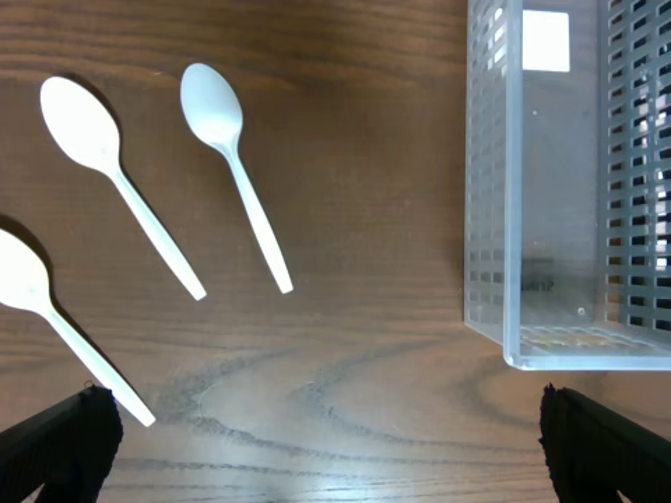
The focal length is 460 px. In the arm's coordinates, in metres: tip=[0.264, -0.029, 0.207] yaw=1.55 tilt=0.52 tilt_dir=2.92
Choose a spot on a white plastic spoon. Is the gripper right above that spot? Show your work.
White plastic spoon: pixel (6, 267)
Where the gripper would land: (286, 317)
Error right in the image ≈ -0.178 m
Error up in the image ≈ 0.031 m
Image right, in the arm's axes = (cos(yaw), sin(yaw)) = (cos(1.55), sin(1.55)) = (0.021, 1.000)
Image up, in the arm's axes = (-sin(yaw), cos(yaw)) = (-1.000, 0.021)
Move = error right × image right + error up × image up = -0.178 × (0.021, 1.000) + 0.031 × (-1.000, 0.021) = (-0.035, -0.177) m
Target = tip + move = (0.264, -0.029) + (-0.035, -0.177) = (0.229, -0.206) m
Distance to move = √((-0.035)² + (-0.177)²) = 0.180 m
Lined up (within 0.02 m)? 0.180 ≥ 0.02, so no
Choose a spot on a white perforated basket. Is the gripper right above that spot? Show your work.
White perforated basket: pixel (599, 187)
Where the gripper would land: (286, 317)
Error right in the image ≈ 0.230 m
Error up in the image ≈ 0.095 m
Image right, in the arm's axes = (cos(yaw), sin(yaw)) = (cos(1.55), sin(1.55)) = (0.021, 1.000)
Image up, in the arm's axes = (-sin(yaw), cos(yaw)) = (-1.000, 0.021)
Move = error right × image right + error up × image up = 0.230 × (0.021, 1.000) + 0.095 × (-1.000, 0.021) = (-0.090, 0.232) m
Target = tip + move = (0.264, -0.029) + (-0.090, 0.232) = (0.174, 0.203) m
Distance to move = √((-0.090)² + 0.232²) = 0.249 m
Lined up (within 0.02 m)? 0.249 ≥ 0.02, so no
